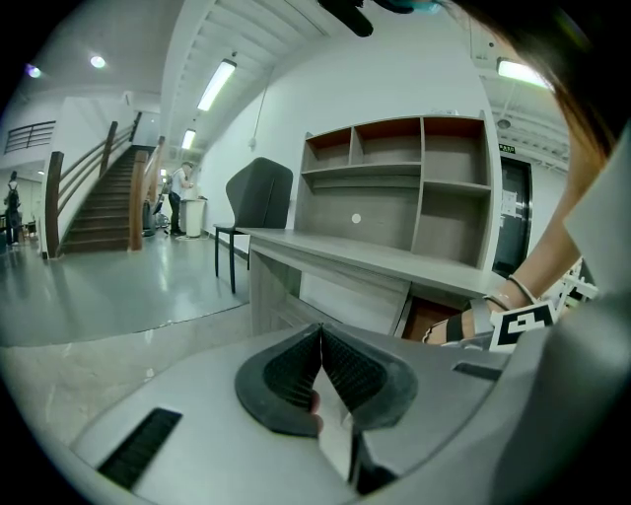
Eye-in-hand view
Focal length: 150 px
* **the spot at (364, 128) range from camera:** 22.3 inches
* **less depth (the spot at (260, 207) vs the spot at (329, 272)):** the spot at (329, 272)
* **more distant: the spot at (343, 290) or the spot at (197, 218):** the spot at (197, 218)
